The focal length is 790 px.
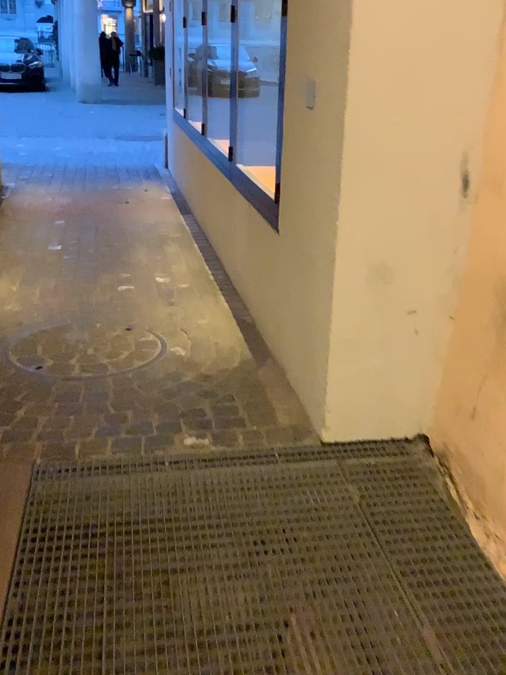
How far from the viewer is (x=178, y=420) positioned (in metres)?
2.73

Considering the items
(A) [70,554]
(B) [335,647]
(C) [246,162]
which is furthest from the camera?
(C) [246,162]

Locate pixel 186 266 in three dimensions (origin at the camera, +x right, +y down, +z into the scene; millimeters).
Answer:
(-381, -403, 4507)

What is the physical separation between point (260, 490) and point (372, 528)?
362mm

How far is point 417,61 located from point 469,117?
0.23 m

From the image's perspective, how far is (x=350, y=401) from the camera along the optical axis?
2564 mm

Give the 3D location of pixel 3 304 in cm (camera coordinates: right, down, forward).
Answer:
(-120, -16, 381)

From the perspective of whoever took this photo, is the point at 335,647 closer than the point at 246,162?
Yes

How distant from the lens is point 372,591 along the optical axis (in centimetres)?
192

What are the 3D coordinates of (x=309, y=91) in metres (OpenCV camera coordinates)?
(0.18, -0.79, 2.51)

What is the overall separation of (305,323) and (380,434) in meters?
0.45

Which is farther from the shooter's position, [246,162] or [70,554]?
[246,162]

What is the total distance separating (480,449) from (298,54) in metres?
1.38

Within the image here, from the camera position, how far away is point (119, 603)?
185 cm

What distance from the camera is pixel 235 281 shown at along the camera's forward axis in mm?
4167

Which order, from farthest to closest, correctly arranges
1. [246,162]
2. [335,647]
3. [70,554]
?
[246,162]
[70,554]
[335,647]

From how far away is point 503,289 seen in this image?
219 centimetres

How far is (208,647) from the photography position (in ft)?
5.71

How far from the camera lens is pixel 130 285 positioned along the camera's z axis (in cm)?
413

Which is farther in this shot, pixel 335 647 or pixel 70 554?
pixel 70 554

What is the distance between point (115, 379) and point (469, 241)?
142cm

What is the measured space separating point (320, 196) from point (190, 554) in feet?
3.80

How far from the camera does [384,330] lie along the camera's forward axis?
8.22 ft
